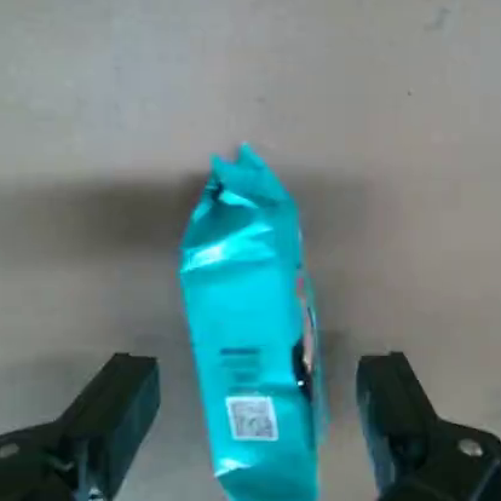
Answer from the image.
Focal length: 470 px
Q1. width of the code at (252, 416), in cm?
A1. 1.5 cm

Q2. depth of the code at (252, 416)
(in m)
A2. 0.147 m

